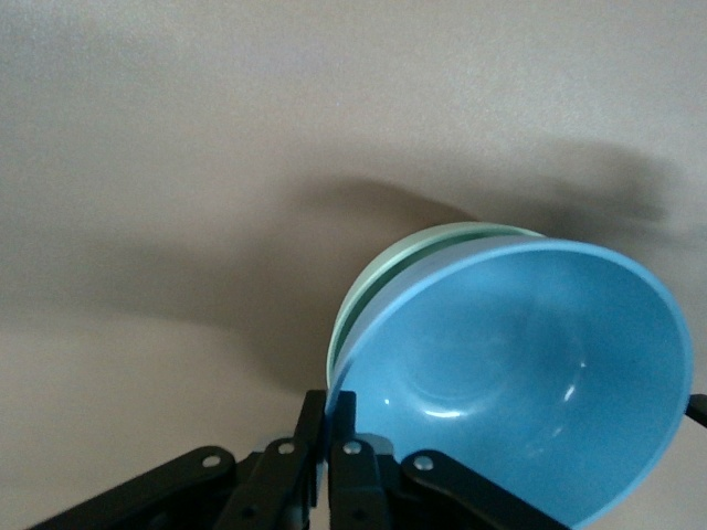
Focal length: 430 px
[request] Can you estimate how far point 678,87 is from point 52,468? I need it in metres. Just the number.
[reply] 0.411
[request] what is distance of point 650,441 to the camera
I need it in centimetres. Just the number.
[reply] 16.0
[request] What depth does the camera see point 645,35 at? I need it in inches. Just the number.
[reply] 8.2
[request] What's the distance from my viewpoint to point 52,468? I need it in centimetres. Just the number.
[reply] 25.6
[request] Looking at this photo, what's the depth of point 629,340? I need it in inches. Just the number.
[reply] 6.5
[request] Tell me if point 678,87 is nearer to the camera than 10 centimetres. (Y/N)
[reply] N
